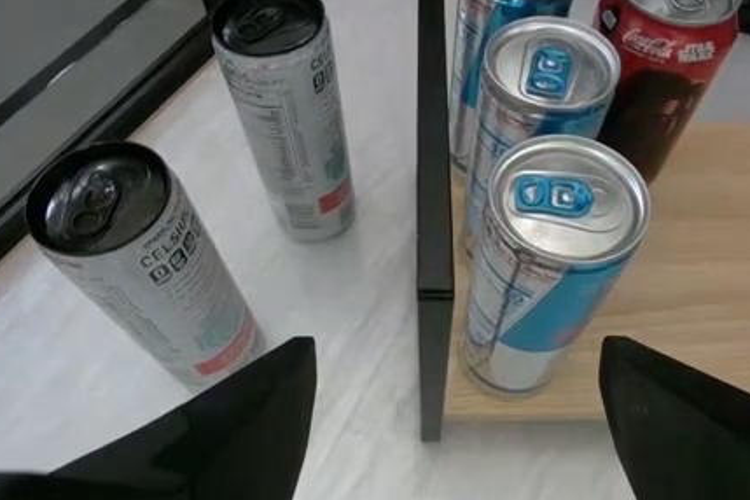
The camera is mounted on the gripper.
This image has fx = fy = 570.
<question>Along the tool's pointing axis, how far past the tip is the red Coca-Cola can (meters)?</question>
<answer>0.167</answer>
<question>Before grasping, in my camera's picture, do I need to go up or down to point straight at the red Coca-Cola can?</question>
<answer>up</answer>
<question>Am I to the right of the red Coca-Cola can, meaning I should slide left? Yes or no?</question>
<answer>no</answer>
